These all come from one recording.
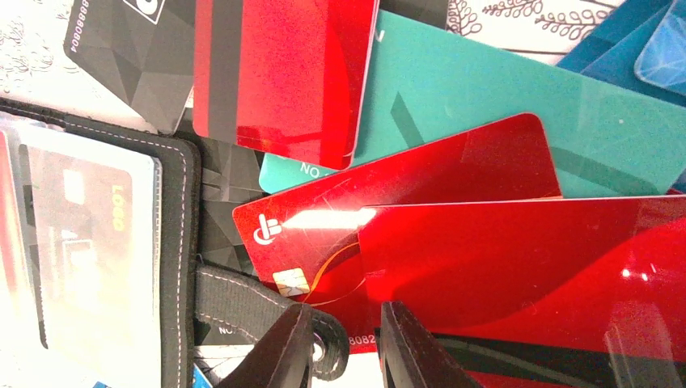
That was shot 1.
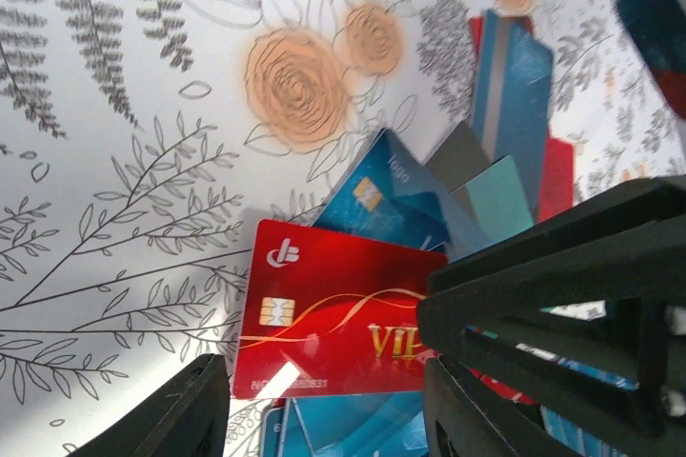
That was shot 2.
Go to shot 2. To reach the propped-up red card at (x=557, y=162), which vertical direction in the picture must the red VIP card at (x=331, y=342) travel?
up

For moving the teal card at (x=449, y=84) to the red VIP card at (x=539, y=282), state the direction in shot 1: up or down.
down

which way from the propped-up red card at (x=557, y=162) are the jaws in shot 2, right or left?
left

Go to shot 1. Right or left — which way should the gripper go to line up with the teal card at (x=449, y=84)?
right

